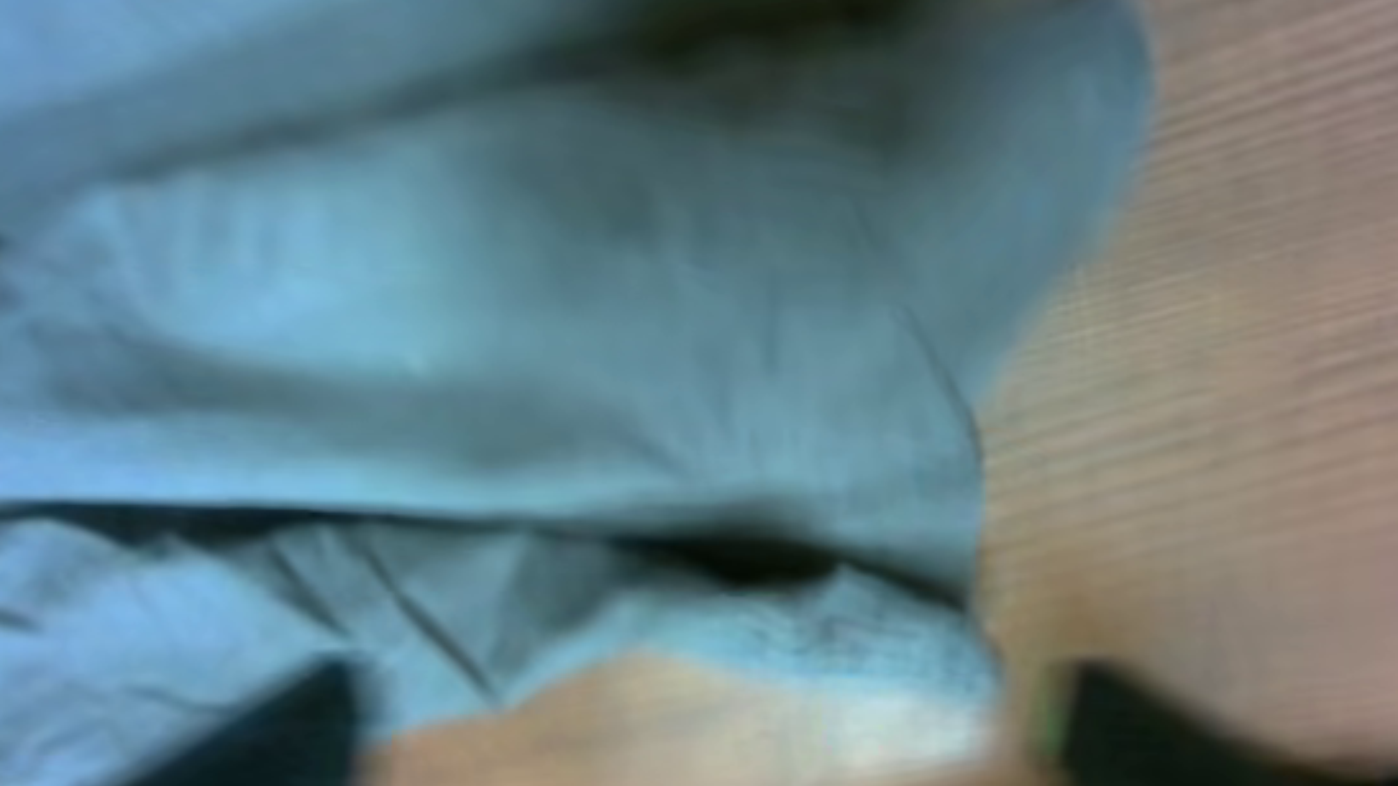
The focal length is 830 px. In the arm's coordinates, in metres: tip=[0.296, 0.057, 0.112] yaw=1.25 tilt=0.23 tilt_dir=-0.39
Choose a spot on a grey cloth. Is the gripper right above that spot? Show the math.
Grey cloth: pixel (454, 336)
Spot straight below the gripper: (723, 240)
Gap right in the picture ≈ -0.065 m
Gap up in the picture ≈ -0.028 m
Picture right, in the arm's axes = (cos(yaw), sin(yaw)) = (cos(1.25), sin(1.25)) = (0.315, 0.949)
Picture up, in the arm's axes = (-sin(yaw), cos(yaw)) = (-0.949, 0.315)
Move = gap right × picture right + gap up × picture up = -0.065 × (0.315, 0.949) + (-0.028) × (-0.949, 0.315) = (0.006, -0.071) m
New position = tip + move = (0.296, 0.057) + (0.006, -0.071) = (0.302, -0.014) m
Length of the move = √(0.006² + (-0.071)²) = 0.071 m
Lined up (within 0.02 m)? 0.071 ≥ 0.02, so no
